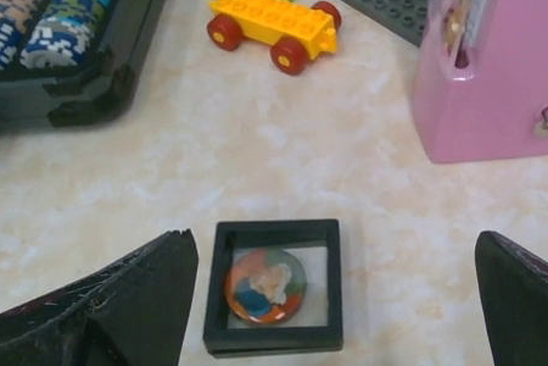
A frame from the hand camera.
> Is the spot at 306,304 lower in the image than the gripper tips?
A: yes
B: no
A
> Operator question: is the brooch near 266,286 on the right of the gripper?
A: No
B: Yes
A
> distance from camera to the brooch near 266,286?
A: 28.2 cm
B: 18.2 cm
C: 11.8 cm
A
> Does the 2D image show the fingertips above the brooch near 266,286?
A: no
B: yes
B
